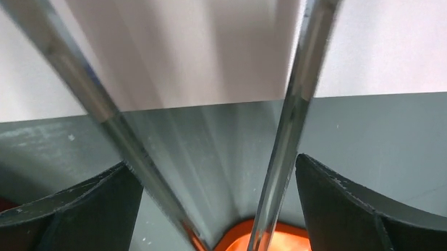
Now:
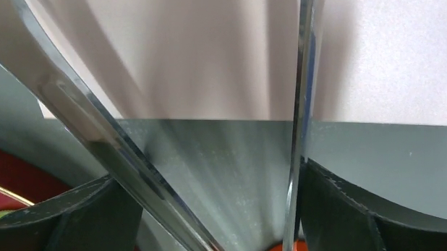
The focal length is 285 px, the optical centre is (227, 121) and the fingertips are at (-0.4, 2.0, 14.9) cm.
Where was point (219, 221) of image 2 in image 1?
[190, 205]
